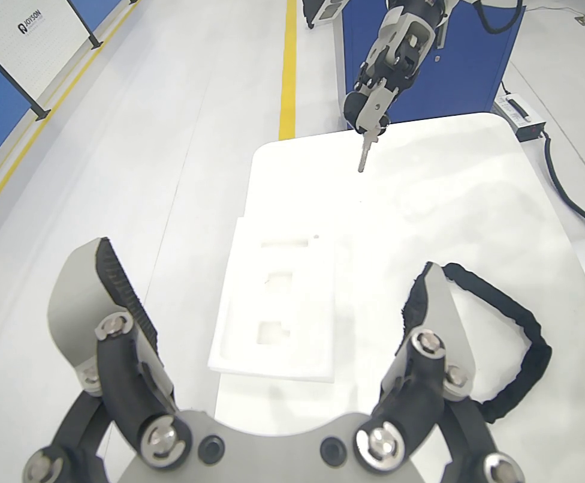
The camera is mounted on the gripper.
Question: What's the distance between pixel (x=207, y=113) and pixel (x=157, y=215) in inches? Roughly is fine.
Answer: 35 inches

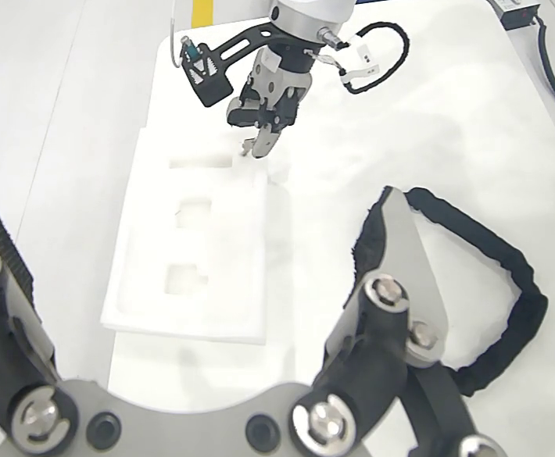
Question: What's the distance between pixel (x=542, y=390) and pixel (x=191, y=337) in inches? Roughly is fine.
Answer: 14 inches

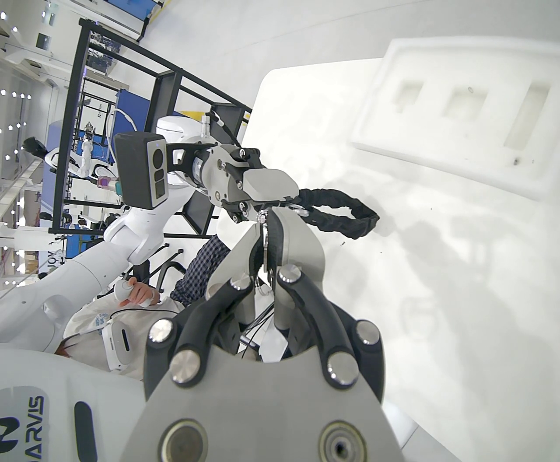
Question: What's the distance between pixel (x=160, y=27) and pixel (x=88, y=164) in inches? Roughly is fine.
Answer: 146 inches

